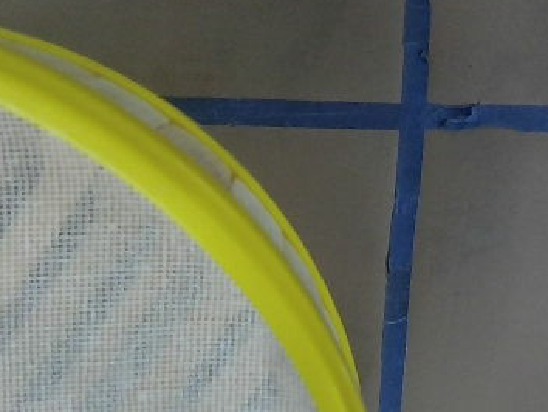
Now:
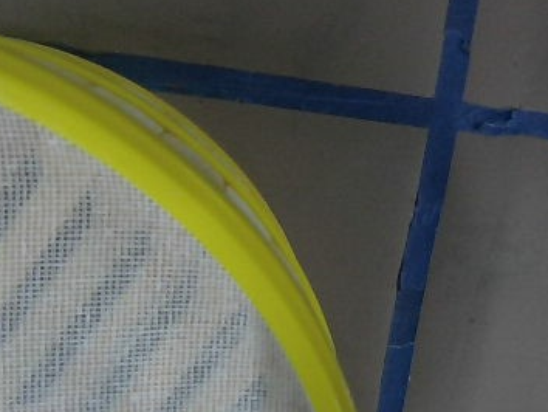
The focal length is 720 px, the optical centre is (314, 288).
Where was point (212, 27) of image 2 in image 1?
[202, 64]
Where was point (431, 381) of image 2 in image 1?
[425, 350]
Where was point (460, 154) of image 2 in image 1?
[430, 149]
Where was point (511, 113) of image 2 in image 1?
[471, 109]
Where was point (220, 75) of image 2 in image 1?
[213, 104]
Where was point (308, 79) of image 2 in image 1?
[289, 99]
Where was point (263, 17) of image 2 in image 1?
[245, 51]
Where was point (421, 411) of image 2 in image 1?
[420, 376]
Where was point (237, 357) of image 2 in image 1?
[246, 348]
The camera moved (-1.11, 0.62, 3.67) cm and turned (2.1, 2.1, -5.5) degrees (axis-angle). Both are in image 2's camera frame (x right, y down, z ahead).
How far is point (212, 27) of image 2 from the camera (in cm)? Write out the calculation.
In image 1: (202, 64)
Lens distortion: small
With the camera's turn undone = (202, 64) rotated by (-2.1, -2.1, 5.5) degrees = (197, 81)
Shift in y = 81 - 27 = 54 px
Pixels from centre = 81 - 288 = -207 px
Depth = (focal length * move down - pixels from centre * move ahead) / shift = (720 * 0.62 - (-207) * 3.67) / 54 = (446.4 - (-759.69)) / 54 = 1206.09 / 54 = 22.3 cm
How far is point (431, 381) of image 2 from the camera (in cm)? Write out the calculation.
In image 1: (425, 350)
Lens distortion: small
With the camera's turn undone = (425, 350) rotated by (-2.1, -2.1, 5.5) degrees = (391, 385)
Shift in x = 391 - 431 = -40 px
Pixels from centre = 391 - 314 = 77 px
Depth = (focal length * move right - pixels from centre * move ahead) / shift = (720 * (-1.11) - 77 * 3.67) / (-40) = (-799.2 - 282.59) / (-40) = -1081.79 / (-40) = 27.0 cm
